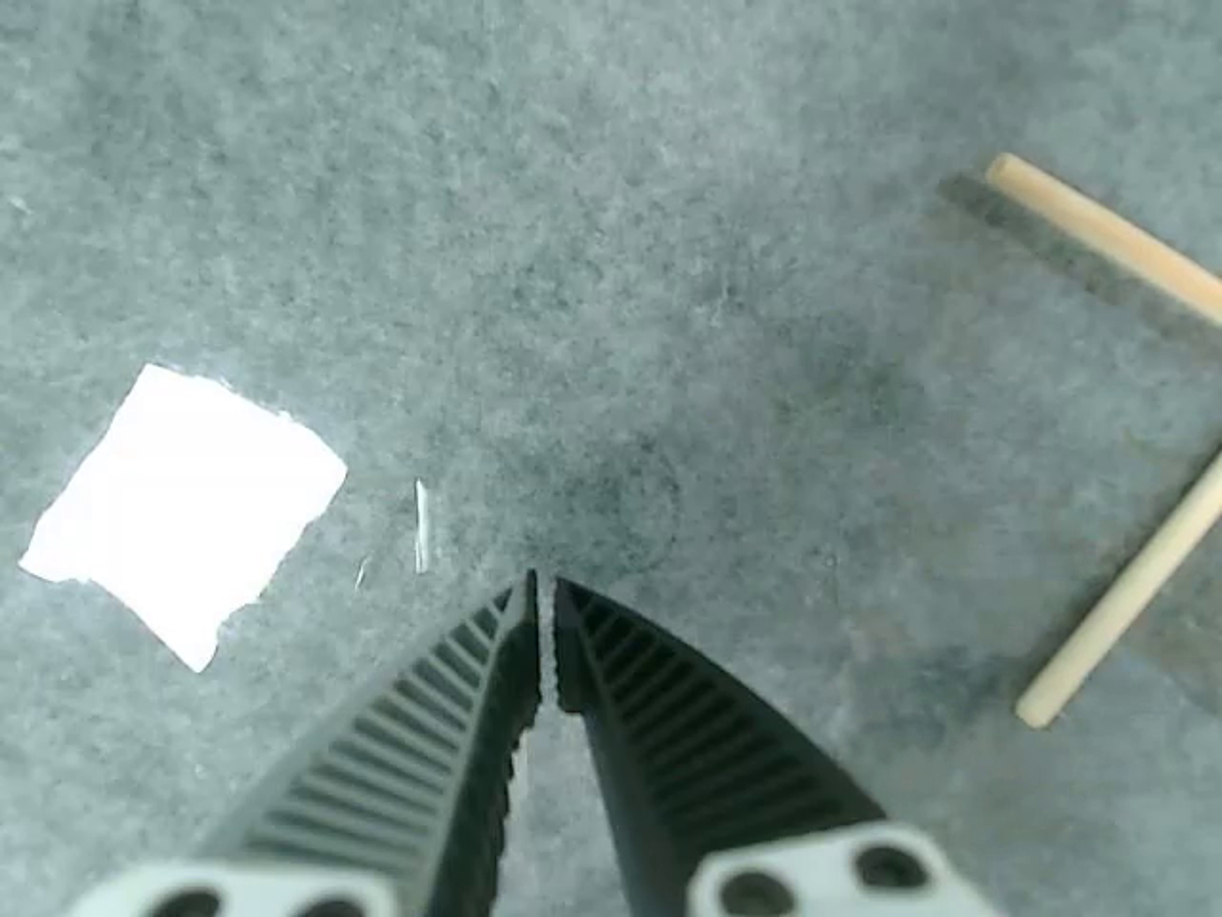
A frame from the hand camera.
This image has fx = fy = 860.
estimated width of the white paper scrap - 3.3 cm
